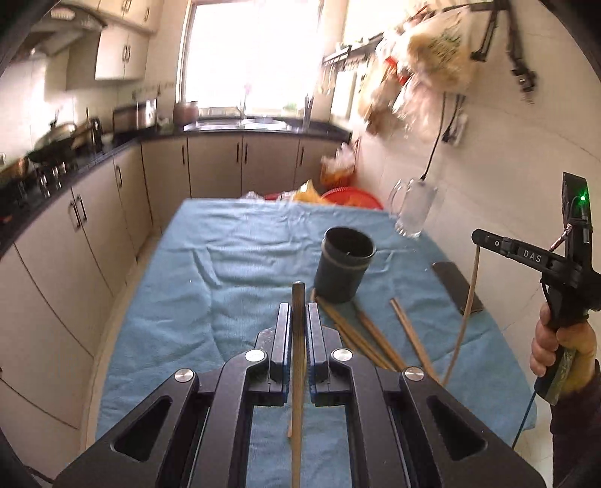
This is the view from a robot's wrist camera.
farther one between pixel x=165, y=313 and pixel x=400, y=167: pixel x=400, y=167
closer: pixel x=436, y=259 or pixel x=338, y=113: pixel x=436, y=259
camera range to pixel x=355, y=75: 1198 millimetres
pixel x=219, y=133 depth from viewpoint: 1268 millimetres
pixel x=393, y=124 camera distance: 910 millimetres
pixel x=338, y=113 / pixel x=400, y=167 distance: 907 millimetres
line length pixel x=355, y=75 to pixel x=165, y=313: 1667 millimetres
